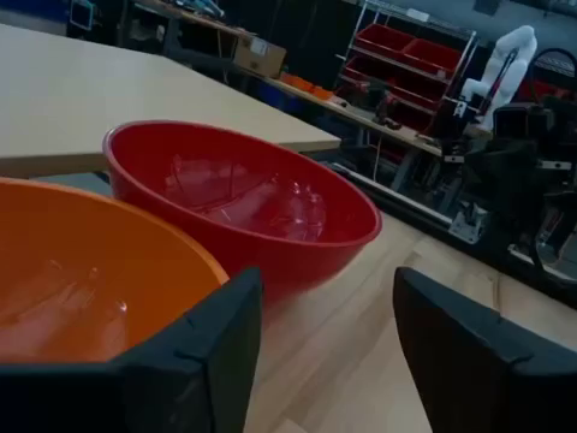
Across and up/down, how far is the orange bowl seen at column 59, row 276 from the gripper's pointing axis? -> 17.5 cm to the left, 6.9 cm down
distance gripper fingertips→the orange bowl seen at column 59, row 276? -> 23.2 cm
